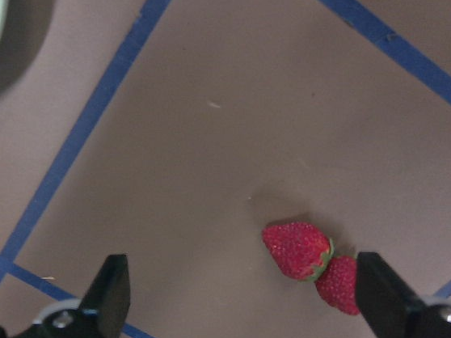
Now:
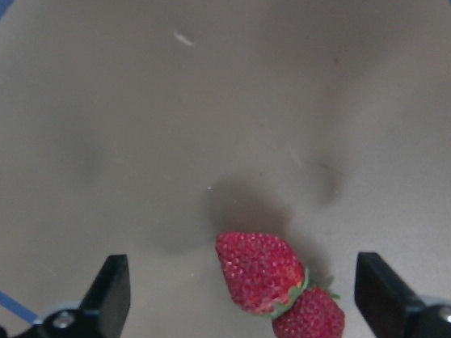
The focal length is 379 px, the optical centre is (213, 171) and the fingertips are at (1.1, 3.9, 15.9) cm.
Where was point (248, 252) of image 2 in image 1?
[286, 235]
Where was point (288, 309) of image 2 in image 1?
[324, 270]
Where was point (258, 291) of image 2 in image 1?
[298, 260]
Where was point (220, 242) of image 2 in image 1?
[265, 234]
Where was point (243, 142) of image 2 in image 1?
[265, 161]
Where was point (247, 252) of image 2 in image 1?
[286, 236]
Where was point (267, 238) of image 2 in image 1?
[298, 224]
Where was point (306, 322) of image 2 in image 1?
[340, 278]
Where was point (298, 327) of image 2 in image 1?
[335, 283]
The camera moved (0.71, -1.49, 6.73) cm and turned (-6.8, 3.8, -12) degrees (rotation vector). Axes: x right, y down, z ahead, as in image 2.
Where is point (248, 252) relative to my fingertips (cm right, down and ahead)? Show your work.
Match in image 1: (286, 235)
Lens distortion: small
Corrected for the turn = (286, 235) rotated by (6.8, -3.8, 12) degrees = (250, 200)
Disparity in y = 200 - 252 = -52 px
Pixels from centre = 200 - 171 = 29 px
Depth = (focal length · move down - pixels from centre · move ahead) / disparity = (379 · (-1.49) - 29 · 6.73) / (-52) = (-564.71 - 195.17) / (-52) = -759.88 / (-52) = 14.6 cm
Right of the camera = (x - centre x) · depth / focal length = (248 - 213) · 14.6 / 379 = 1.3 cm
Down from the camera = (y - centre y) · depth / focal length = (252 - 171) · 14.6 / 379 = 3.1 cm
Offset = (right, down, depth) - fingertips = (1.3, 3.1, 14.6) - (1.1, 3.9, 15.9) = (0.2, -0.8, -1.3) cm
Would closing now pinch that exact spot? yes
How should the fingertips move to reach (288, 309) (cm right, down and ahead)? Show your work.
Match in image 1: (324, 270)
Lens distortion: small
Corrected for the turn = (324, 270) rotated by (6.8, -3.8, 12) degrees = (277, 240)
Disparity in y = 240 - 309 = -69 px
Pixels from centre = 240 - 171 = 69 px
Depth = (focal length · move down - pixels from centre · move ahead) / disparity = (379 · (-1.49) - 69 · 6.73) / (-69) = (-564.71 - 464.37) / (-69) = -1029.08 / (-69) = 14.9 cm
Right of the camera = (x - centre x) · depth / focal length = (288 - 213) · 14.9 / 379 = 2.9 cm
Down from the camera = (y - centre y) · depth / focal length = (309 - 171) · 14.9 / 379 = 5.4 cm
Offset = (right, down, depth) - fingertips = (2.9, 5.4, 14.9) - (1.1, 3.9, 15.9) = (1.8, 1.5, -1.0) cm
Would closing now pinch that exact spot? maybe
